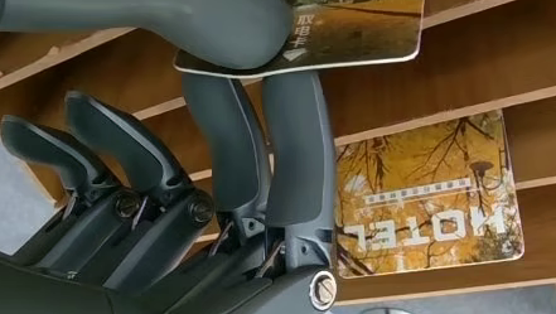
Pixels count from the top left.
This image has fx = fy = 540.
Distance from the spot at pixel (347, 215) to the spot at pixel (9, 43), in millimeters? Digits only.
143
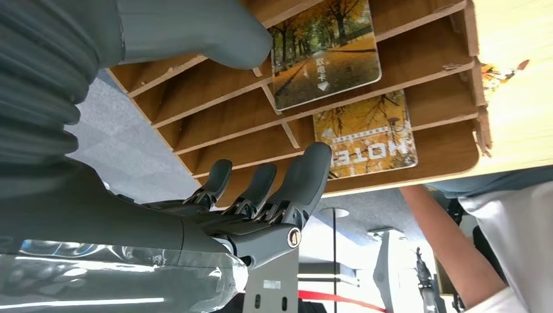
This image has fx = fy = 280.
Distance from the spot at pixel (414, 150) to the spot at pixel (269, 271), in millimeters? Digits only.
1290
